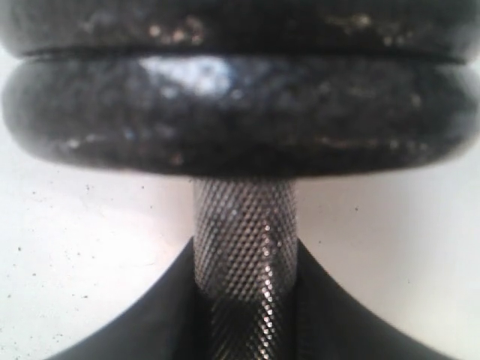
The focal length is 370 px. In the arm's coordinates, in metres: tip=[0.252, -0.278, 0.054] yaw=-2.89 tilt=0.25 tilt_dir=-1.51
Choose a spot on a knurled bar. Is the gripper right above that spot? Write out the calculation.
Knurled bar: at (244, 225)
Spot straight below the gripper: (243, 261)
Error right in the image: about -0.002 m
Error up in the image: about 0.023 m
Image right, in the arm's axes = (cos(yaw), sin(yaw)) = (cos(-2.89), sin(-2.89)) = (-0.969, -0.249)
Image up, in the arm's axes = (-sin(yaw), cos(yaw)) = (0.249, -0.969)
Move = error right * image right + error up * image up = -0.002 * (-0.969, -0.249) + 0.023 * (0.249, -0.969) = (0.008, -0.022) m
New position = tip + move = (0.252, -0.278) + (0.008, -0.022) = (0.260, -0.300) m
Length of the move = sqrt(0.008^2 + (-0.022)^2) = 0.023 m
Lined up (within 0.02 m)? 0.023 >= 0.02, so no
